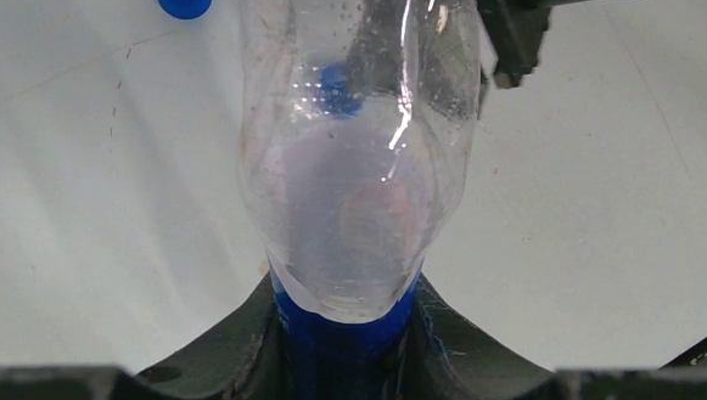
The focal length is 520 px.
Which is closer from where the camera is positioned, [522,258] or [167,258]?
[167,258]

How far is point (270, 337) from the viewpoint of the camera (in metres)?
0.092

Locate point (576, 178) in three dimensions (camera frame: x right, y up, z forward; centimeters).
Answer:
(14.4, 1.4, 33.7)

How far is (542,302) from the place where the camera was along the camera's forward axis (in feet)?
1.042

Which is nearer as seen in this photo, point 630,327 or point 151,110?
point 151,110

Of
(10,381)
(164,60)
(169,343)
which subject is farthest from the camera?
(164,60)

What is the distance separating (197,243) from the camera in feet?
0.927

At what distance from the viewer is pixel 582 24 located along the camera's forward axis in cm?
35.8

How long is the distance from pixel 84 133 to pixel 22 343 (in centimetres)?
11.1

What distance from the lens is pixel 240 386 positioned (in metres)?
0.066

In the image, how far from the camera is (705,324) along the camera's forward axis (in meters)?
0.338

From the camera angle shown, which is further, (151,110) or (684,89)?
(684,89)

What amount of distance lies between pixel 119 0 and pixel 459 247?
24.1 centimetres

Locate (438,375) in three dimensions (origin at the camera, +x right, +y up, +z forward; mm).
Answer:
(12, -25, 73)

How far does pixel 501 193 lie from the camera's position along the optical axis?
0.324 m

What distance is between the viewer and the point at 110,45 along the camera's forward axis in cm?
29.1

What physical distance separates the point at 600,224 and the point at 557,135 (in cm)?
6.4

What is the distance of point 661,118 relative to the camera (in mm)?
358

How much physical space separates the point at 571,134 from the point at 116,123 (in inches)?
10.92

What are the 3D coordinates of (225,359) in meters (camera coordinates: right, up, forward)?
(-0.019, -0.024, 0.079)

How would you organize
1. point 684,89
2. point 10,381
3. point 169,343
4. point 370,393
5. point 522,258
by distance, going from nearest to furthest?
1. point 10,381
2. point 370,393
3. point 169,343
4. point 522,258
5. point 684,89

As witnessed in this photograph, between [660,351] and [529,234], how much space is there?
0.115 metres

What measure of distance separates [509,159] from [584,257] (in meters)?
0.078
